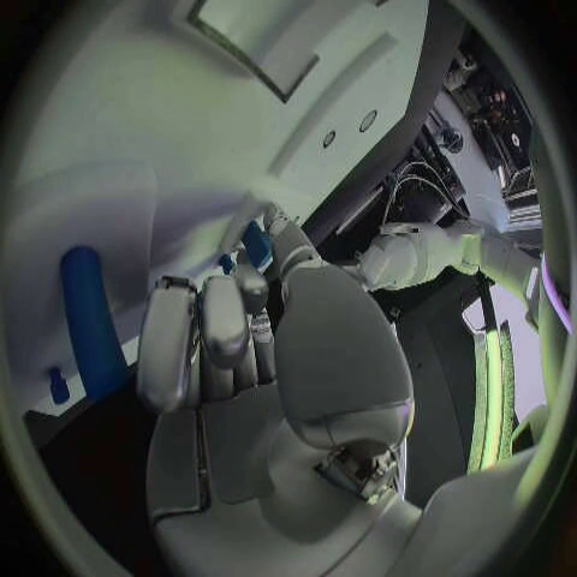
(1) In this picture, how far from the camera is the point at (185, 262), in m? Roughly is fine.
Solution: ~0.11 m
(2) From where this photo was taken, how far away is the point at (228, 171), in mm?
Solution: ~75 mm
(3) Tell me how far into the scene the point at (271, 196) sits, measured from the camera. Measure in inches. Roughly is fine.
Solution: ~5 in
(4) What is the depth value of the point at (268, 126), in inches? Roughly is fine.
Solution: ~3 in
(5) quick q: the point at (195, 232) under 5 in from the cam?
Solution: yes
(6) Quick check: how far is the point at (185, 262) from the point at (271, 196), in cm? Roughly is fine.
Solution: ~8 cm
